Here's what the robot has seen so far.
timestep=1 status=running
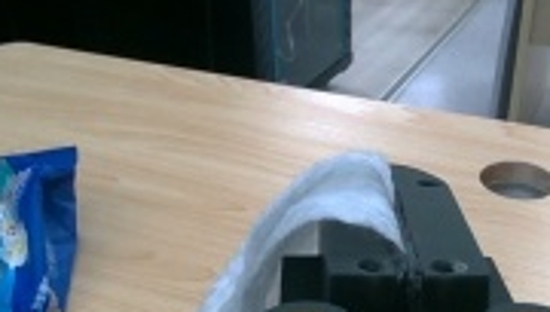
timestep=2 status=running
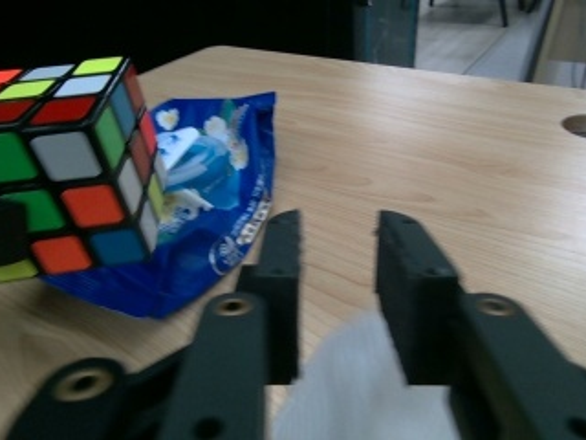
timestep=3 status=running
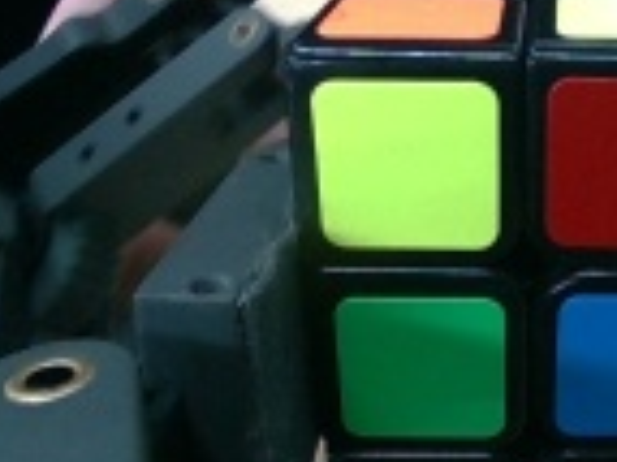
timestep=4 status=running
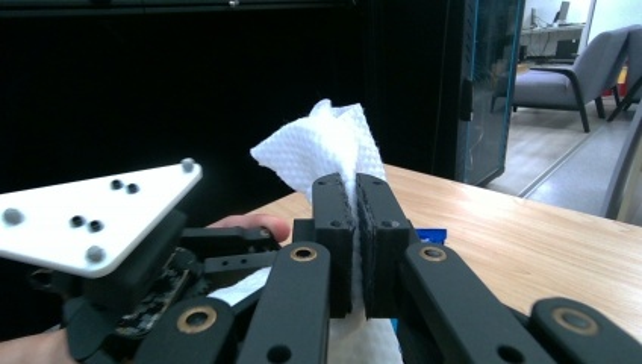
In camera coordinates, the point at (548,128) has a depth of 2.81 meters.
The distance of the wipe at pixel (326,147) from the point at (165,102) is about 1.04 meters.
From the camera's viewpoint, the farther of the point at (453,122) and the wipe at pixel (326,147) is the point at (453,122).
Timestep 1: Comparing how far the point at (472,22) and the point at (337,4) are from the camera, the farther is the point at (472,22).
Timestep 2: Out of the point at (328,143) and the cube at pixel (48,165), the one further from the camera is the point at (328,143).
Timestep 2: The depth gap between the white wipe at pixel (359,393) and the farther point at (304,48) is 1.26 meters.
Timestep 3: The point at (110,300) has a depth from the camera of 0.18 meters.
